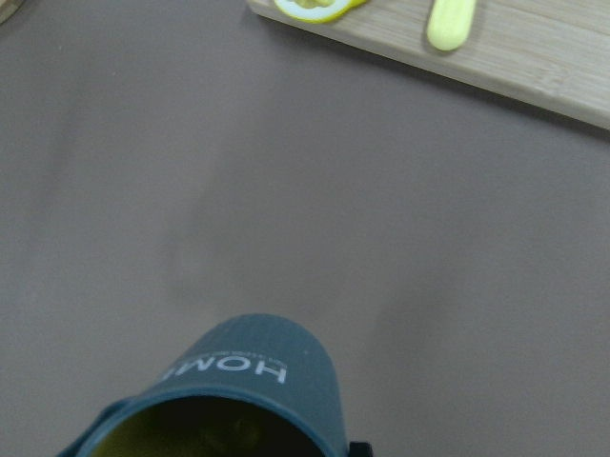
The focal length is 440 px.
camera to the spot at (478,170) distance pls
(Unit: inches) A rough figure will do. ~10 inches
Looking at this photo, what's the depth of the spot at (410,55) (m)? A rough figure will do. ~0.26 metres
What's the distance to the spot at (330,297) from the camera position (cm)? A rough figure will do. ~27 centimetres
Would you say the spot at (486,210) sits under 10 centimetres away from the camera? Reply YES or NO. NO
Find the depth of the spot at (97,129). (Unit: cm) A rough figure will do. ~31 centimetres
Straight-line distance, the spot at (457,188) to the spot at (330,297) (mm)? ~100 millimetres
